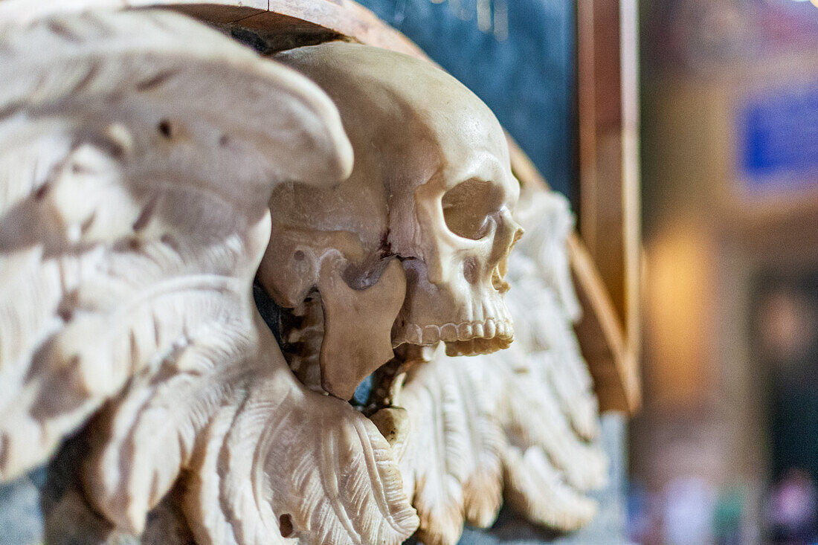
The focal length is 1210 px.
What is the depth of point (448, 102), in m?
0.664
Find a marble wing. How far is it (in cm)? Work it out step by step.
Pixel: (505, 405)
Endpoints: (456, 543), (564, 198)
Span in the image = sqrt((564 - 456)**2 + (543 - 198)**2) = 362 px
True span ~ 26.6 cm
Distance = focal length * true span / span in the image = 1210 * 26.6 / 362 = 88.9 cm
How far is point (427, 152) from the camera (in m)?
0.656
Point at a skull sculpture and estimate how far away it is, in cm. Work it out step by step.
Pixel: (399, 217)
Endpoints: (384, 362), (404, 55)
Span in the image = sqrt((404 - 384)**2 + (362 - 55)**2) = 308 px
True span ~ 17.1 cm
Distance = focal length * true span / span in the image = 1210 * 17.1 / 308 = 67.2 cm
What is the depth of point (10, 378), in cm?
55.2
